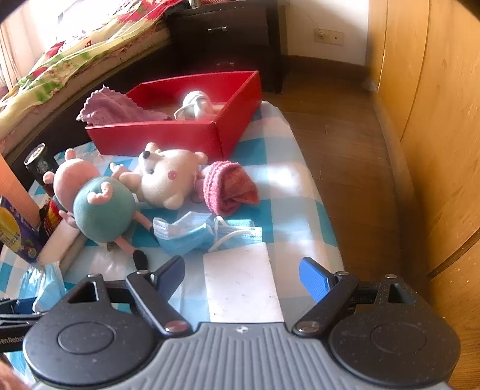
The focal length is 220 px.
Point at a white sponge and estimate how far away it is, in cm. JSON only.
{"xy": [240, 285], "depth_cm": 17.5}
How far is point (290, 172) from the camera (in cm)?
26.6
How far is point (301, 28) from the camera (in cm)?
90.9
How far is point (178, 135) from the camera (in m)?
0.260
